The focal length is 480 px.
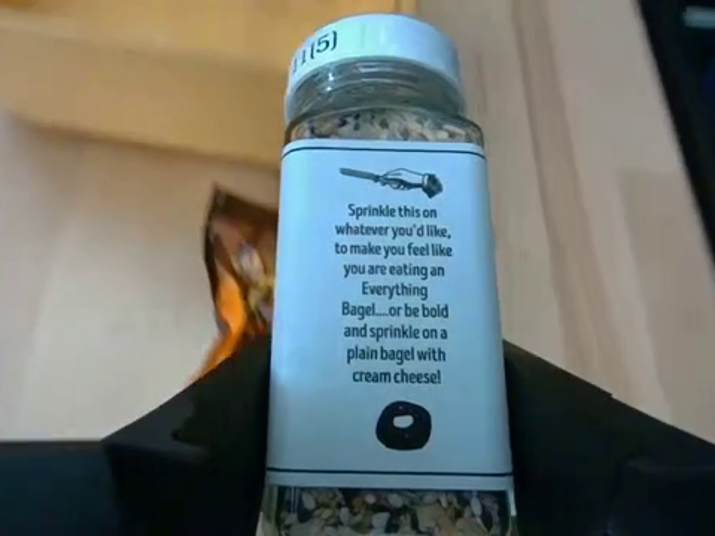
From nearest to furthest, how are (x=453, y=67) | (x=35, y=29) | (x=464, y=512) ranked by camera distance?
(x=464, y=512) → (x=453, y=67) → (x=35, y=29)

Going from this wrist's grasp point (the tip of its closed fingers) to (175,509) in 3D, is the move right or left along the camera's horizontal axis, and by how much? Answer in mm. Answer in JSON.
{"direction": "left", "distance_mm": 22}

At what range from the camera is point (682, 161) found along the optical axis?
0.976ft

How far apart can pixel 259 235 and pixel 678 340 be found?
210 mm

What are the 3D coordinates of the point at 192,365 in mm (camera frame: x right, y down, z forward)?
(-70, 41, 199)

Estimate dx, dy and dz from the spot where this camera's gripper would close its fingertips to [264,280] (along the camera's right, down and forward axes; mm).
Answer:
(-40, -15, 90)

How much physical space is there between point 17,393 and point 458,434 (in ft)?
0.60

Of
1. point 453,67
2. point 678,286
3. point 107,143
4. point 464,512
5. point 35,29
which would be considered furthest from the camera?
point 678,286

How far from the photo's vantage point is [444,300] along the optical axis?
9.0cm

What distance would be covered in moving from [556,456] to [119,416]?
0.17 metres

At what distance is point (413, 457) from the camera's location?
0.08m

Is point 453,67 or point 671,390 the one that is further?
point 671,390

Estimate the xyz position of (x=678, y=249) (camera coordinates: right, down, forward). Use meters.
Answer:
(0.171, -0.010, 0.271)

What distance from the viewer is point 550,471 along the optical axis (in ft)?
0.25

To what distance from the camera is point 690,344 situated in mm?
249

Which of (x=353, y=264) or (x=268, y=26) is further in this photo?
(x=268, y=26)

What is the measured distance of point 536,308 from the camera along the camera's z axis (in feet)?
0.79

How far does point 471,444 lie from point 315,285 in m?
0.04

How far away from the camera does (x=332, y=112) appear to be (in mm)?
101

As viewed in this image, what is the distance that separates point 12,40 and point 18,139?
0.08 m

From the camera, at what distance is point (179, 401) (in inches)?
2.76

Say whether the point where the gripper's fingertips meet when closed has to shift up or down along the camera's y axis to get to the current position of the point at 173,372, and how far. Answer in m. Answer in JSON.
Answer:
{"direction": "down", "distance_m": 0.024}

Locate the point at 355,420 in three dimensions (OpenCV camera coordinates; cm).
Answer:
(-0.1, 2.6, 8.2)

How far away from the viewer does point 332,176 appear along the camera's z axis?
9.6 centimetres

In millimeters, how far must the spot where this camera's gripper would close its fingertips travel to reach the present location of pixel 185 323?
123

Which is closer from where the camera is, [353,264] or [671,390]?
[353,264]

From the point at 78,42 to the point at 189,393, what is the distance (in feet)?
0.49
